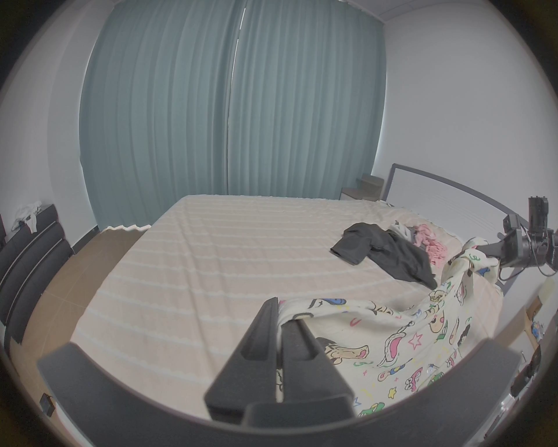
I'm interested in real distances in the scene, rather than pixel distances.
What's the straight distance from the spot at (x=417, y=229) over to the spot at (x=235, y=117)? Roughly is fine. About 60 inches
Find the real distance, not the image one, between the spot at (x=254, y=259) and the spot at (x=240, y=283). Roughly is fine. About 5 inches
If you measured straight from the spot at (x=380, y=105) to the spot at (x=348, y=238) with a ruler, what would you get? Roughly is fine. About 71 inches
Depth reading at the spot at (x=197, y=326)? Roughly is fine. About 11 inches
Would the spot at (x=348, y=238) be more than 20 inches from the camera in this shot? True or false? True
